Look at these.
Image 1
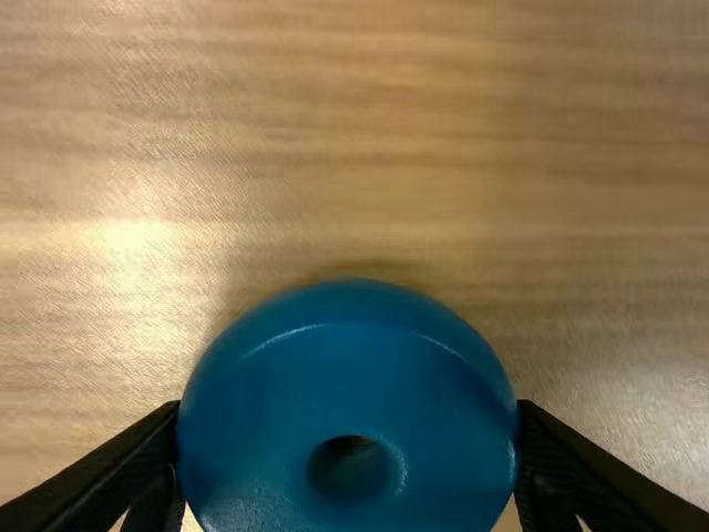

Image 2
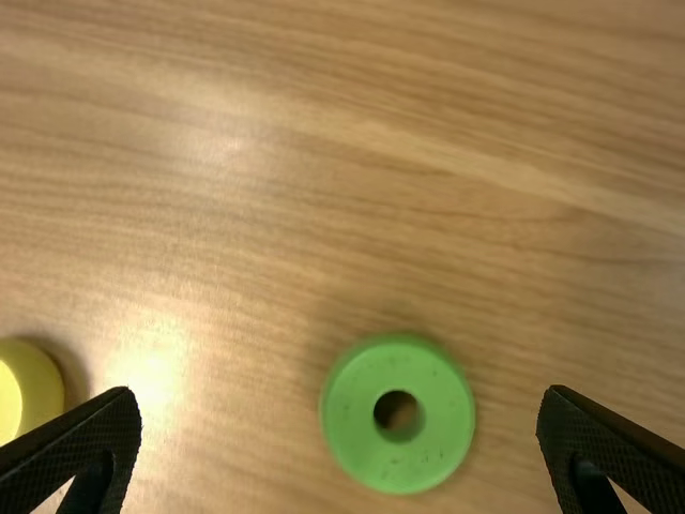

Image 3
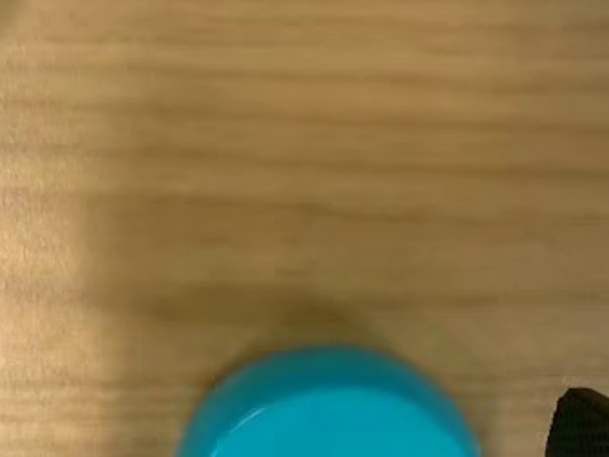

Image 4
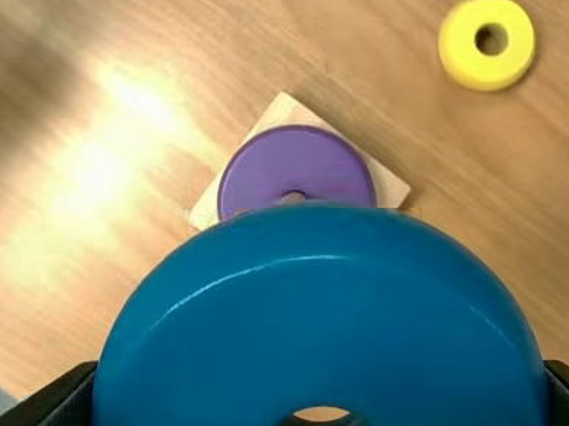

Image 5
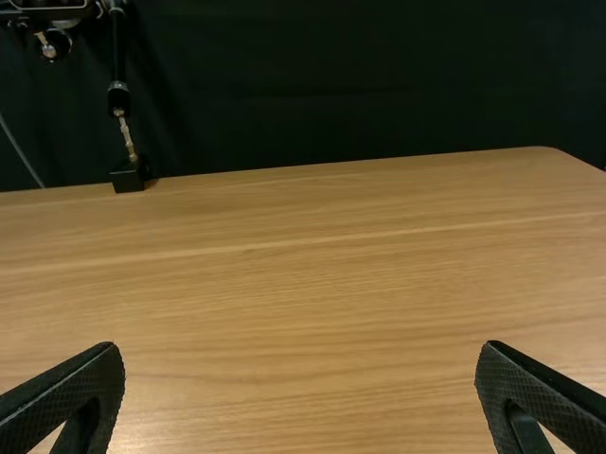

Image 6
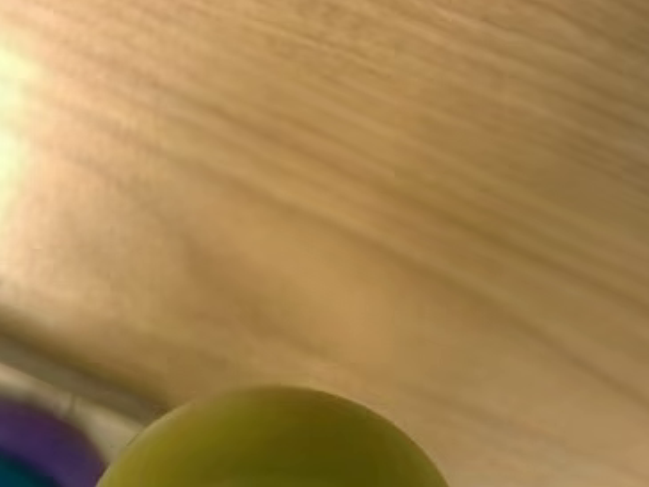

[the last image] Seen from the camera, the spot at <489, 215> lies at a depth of 21.0 cm.
